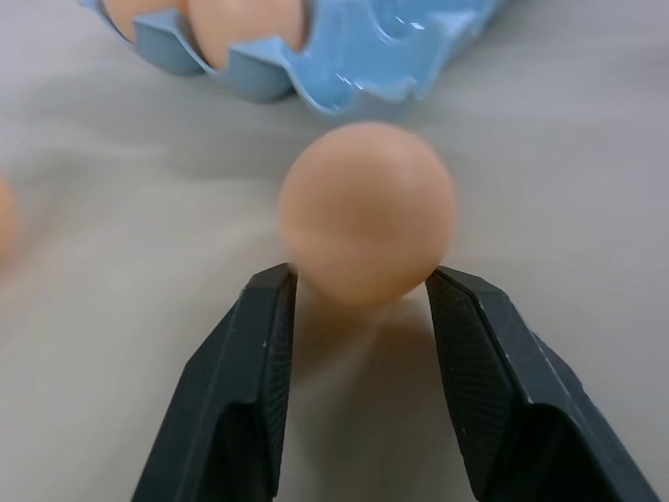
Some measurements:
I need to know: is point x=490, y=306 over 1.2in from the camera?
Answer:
yes
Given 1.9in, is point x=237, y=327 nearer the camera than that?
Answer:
no
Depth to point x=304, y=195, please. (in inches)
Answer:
3in
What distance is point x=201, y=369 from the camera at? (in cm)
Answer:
7cm
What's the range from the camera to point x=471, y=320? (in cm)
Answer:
8cm
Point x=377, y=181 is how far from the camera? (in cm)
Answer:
8cm
